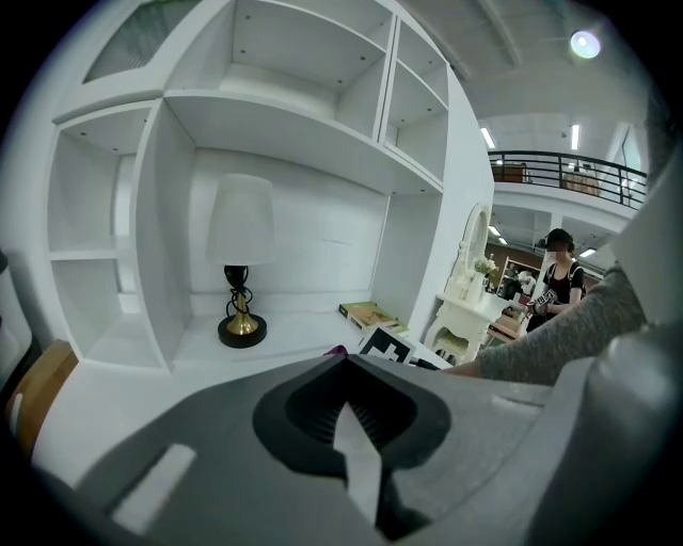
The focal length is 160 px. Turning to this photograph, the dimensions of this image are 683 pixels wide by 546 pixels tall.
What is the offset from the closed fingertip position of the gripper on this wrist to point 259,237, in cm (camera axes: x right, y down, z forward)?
(-17.5, -12.7, 18.4)

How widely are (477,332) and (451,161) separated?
1.129m

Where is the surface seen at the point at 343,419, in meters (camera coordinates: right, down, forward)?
(-0.002, 0.267, 0.237)

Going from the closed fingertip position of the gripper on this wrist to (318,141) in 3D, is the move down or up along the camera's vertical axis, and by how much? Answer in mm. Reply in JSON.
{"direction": "up", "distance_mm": 341}

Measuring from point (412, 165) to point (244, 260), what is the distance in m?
0.442

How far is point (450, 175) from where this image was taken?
0.812 m

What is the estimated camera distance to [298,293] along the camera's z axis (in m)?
0.554

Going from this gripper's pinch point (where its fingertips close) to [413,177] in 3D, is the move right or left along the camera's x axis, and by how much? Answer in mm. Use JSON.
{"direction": "right", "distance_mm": 183}

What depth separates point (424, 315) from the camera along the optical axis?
112.5cm

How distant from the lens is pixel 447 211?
89.6 centimetres

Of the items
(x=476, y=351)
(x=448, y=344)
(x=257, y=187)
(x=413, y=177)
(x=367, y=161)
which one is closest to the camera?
(x=257, y=187)

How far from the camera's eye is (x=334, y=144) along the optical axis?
0.293m

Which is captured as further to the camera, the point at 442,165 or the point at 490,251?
the point at 490,251

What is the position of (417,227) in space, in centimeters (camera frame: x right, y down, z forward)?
(25.5, -16.3, 51.8)

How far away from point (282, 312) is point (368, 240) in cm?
43.7

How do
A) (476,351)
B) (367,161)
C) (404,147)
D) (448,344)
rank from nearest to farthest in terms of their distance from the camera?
(367,161) → (404,147) → (476,351) → (448,344)

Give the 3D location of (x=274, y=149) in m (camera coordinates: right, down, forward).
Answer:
(-0.179, -0.323, 0.336)

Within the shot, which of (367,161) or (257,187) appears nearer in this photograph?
(257,187)

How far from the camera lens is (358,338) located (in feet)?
1.622

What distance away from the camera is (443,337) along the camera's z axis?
1.172 metres

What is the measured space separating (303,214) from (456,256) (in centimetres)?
122.0

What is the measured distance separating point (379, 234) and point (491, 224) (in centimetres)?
541.7

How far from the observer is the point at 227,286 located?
0.438 meters

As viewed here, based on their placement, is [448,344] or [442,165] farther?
[448,344]

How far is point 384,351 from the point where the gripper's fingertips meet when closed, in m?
0.096

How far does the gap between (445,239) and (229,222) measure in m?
1.156

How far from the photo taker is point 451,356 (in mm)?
1165
